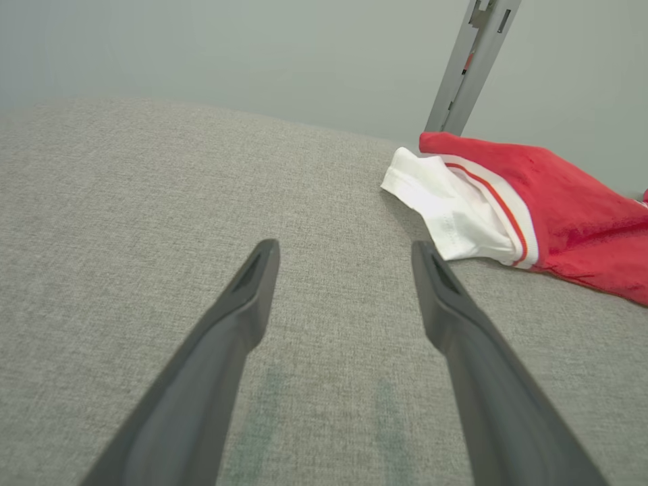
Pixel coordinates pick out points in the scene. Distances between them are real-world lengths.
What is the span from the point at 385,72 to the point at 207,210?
0.493 metres

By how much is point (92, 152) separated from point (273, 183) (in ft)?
0.451

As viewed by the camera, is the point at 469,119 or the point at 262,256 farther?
the point at 469,119

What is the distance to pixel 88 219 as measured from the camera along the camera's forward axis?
0.632 ft

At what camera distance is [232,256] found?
18.7 centimetres

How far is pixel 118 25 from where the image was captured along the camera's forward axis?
54.3cm

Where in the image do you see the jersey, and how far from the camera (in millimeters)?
[592,223], 203 millimeters

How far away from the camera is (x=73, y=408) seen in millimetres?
125

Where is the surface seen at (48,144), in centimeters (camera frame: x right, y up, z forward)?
(-21.1, 7.5, 24.7)

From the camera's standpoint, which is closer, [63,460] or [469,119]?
[63,460]

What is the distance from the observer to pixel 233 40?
0.550 metres

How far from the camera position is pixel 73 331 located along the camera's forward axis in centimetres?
14.5

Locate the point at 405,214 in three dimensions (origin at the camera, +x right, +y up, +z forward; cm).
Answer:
(6.0, 2.1, 23.9)

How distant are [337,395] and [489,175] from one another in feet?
0.591

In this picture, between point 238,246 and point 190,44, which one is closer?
point 238,246

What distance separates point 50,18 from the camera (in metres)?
0.537

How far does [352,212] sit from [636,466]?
0.195 meters

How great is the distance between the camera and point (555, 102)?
23.01 inches

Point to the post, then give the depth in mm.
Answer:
(470, 61), 555 mm
